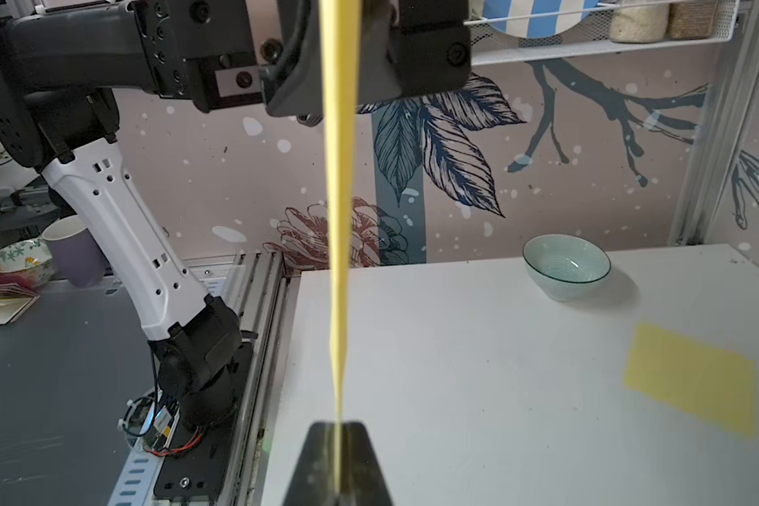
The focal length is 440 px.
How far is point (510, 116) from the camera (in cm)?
70.7
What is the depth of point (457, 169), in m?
0.749
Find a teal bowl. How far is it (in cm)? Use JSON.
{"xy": [565, 264], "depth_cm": 66.5}
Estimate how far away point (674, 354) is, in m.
0.541
